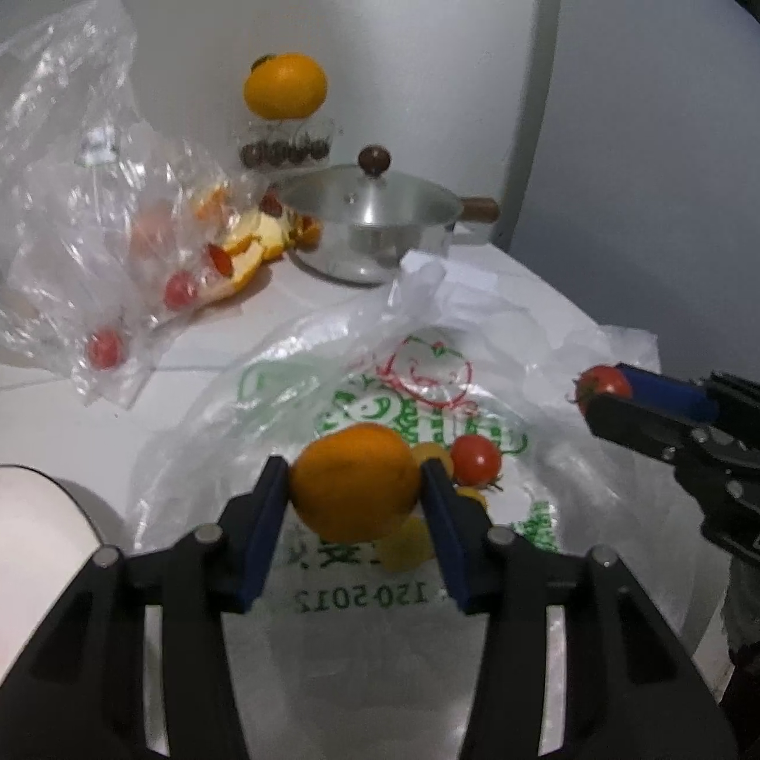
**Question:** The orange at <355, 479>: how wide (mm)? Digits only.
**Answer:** 42

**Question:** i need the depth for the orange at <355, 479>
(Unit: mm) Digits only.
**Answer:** 105

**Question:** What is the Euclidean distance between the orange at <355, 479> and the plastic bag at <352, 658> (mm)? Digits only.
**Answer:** 86

